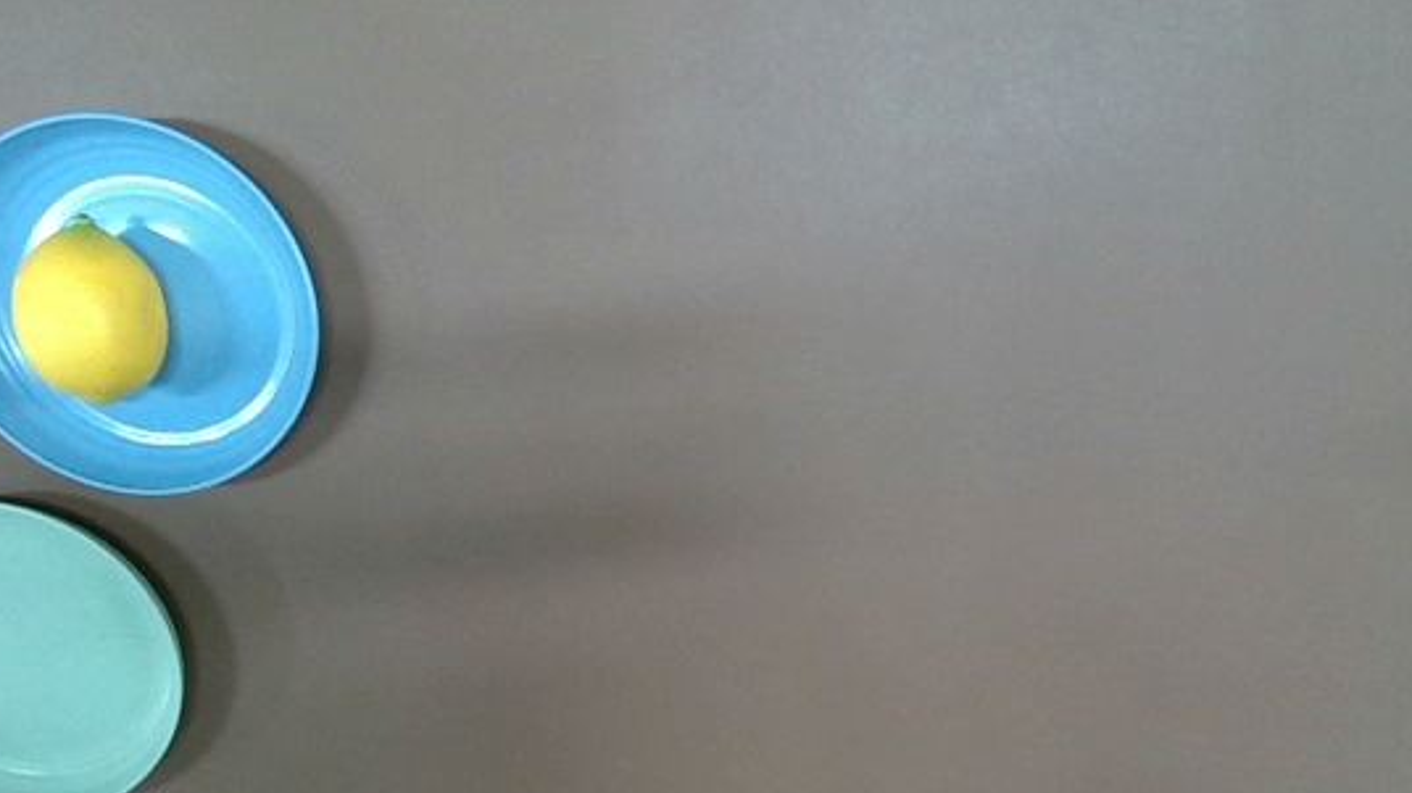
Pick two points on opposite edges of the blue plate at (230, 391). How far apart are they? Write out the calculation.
Real span ~ 19.5 cm
Edges: (138, 119), (138, 491)
Span in the image = 491 - 119 = 372 px
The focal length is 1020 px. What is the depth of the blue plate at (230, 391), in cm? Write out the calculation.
Distance from the camera = focal length * real span / span in the image = 1020 * 19.5 / 372 = 53.5 cm
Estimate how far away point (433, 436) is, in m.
0.57
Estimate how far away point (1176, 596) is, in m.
0.60
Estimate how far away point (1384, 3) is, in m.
0.52
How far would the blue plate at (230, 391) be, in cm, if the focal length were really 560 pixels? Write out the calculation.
Distance from the camera = focal length * real span / span in the image = 560 * 19.5 / 372 = 29.4 cm
